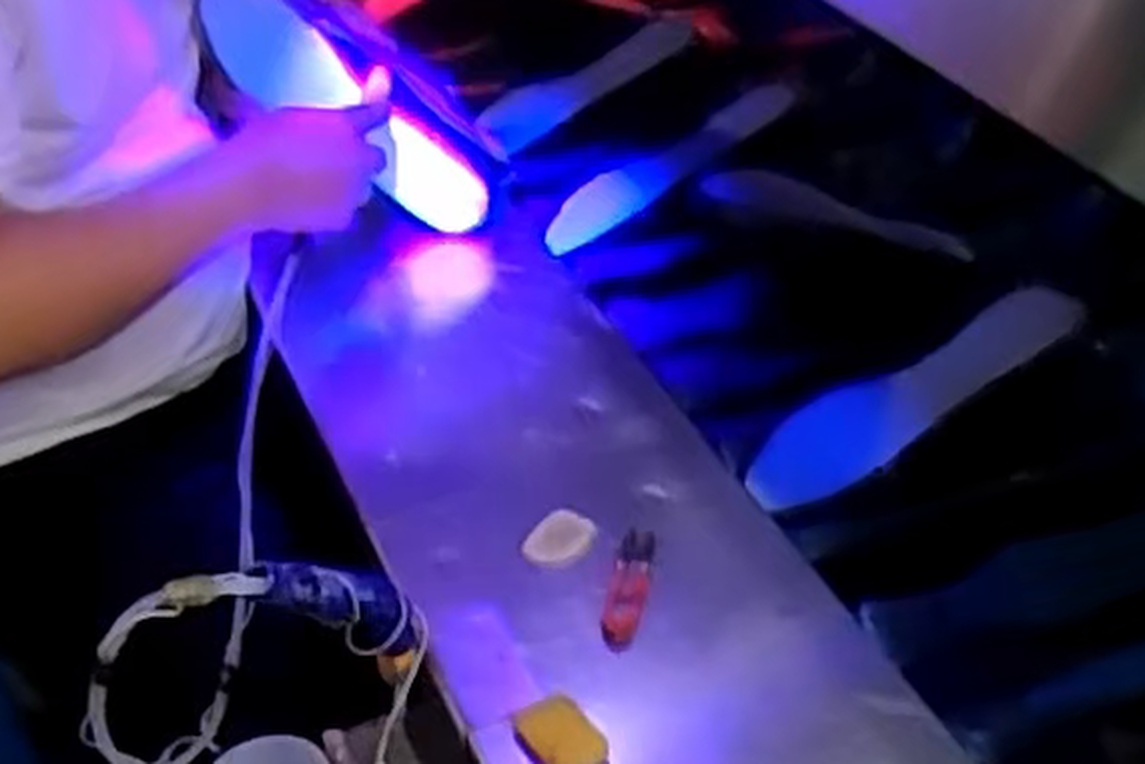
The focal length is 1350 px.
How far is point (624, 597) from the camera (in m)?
0.799
